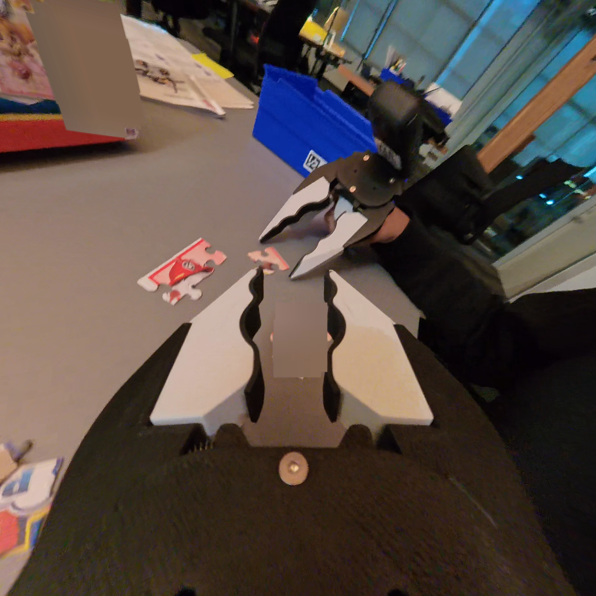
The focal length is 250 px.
distance camera the spot at x=475, y=335
A. 36 cm
B. 63 cm
C. 20 cm
Answer: A.
In this picture, how far from the camera is the spot at x=547, y=196?
A. 187 cm
B. 39 cm
C. 410 cm
D. 86 cm
Answer: C.
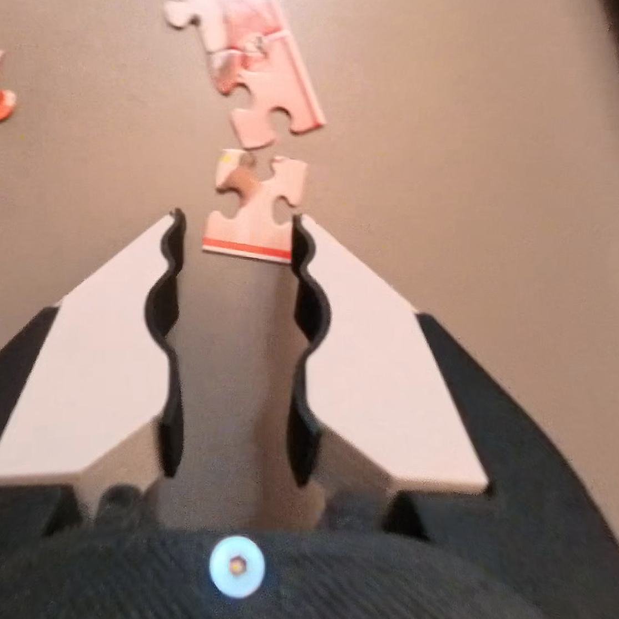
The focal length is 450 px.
distance camera the spot at x=3, y=103
A. 14 cm
B. 7 cm
Answer: A.
In this picture, how far from the camera is the spot at x=553, y=189?
A. 13 cm
B. 27 cm
C. 9 cm
D. 19 cm
Answer: D.
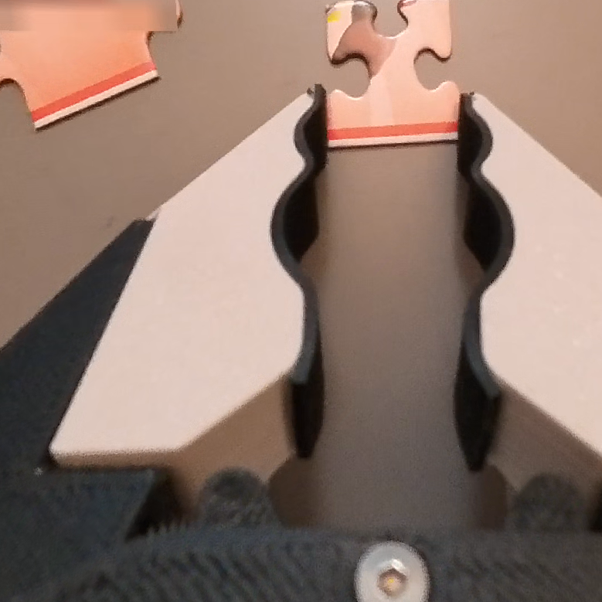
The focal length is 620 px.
distance camera the spot at x=7, y=548
A. 5 cm
B. 7 cm
Answer: B.
In this picture, how far from the camera is the spot at x=212, y=157?
A. 15 cm
B. 36 cm
C. 24 cm
D. 10 cm
Answer: A.
